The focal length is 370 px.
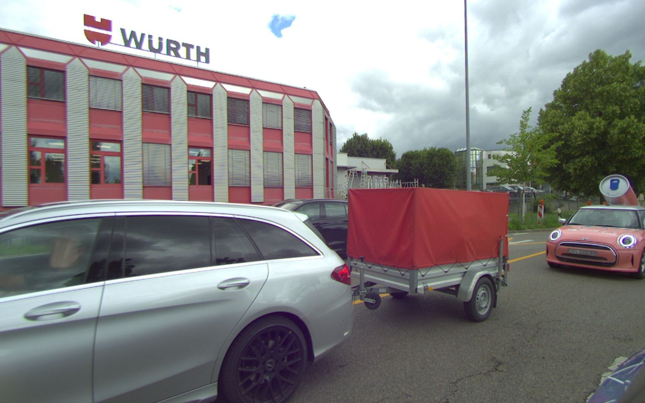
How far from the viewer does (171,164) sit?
18.4m

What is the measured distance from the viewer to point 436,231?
4.22 metres

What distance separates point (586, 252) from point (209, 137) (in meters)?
17.2

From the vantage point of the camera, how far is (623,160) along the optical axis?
974 inches

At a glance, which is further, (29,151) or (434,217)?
(29,151)

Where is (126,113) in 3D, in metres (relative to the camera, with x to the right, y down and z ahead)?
(-9.25, -4.01, 17.22)

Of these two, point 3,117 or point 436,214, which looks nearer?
point 436,214

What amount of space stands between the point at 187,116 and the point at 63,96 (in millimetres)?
5219

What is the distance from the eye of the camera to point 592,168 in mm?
23108

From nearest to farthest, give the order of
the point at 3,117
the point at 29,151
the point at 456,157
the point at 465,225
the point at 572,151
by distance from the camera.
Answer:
the point at 465,225 < the point at 3,117 < the point at 29,151 < the point at 572,151 < the point at 456,157

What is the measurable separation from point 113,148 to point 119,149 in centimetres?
250

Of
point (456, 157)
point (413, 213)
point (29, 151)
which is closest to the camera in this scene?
point (413, 213)

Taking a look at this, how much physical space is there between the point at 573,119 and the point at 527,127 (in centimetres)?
637

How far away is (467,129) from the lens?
54.4ft

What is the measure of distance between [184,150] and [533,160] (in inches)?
734

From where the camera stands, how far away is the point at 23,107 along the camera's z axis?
1511 centimetres

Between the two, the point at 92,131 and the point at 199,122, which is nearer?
the point at 92,131

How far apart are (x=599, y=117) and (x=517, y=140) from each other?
7.16 meters

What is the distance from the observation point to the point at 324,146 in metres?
24.1

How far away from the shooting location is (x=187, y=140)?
18.8 meters

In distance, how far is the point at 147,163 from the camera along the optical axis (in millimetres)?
17800

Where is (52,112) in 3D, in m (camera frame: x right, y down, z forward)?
(-11.60, -3.68, 15.75)

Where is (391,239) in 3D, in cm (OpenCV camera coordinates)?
(82, 43, 433)
